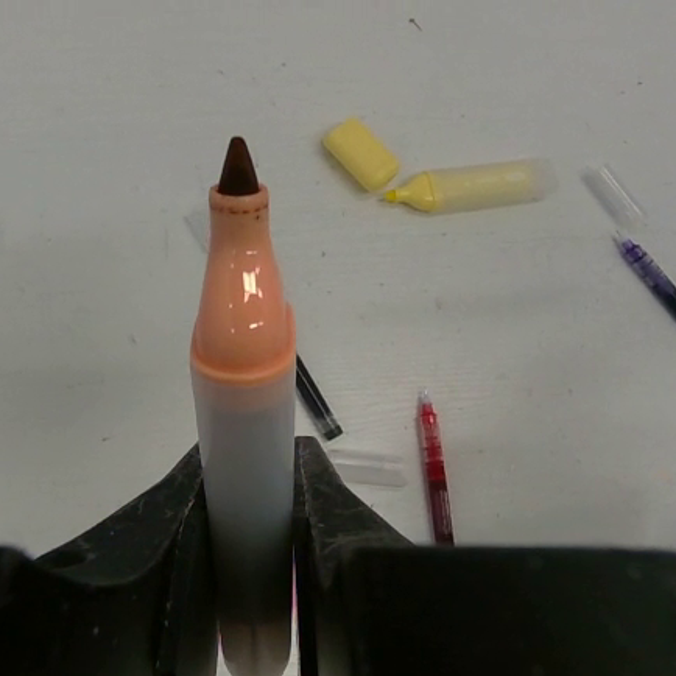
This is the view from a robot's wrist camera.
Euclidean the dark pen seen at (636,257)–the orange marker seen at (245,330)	355 mm
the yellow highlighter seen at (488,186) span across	24 mm
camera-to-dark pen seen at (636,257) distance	358 mm
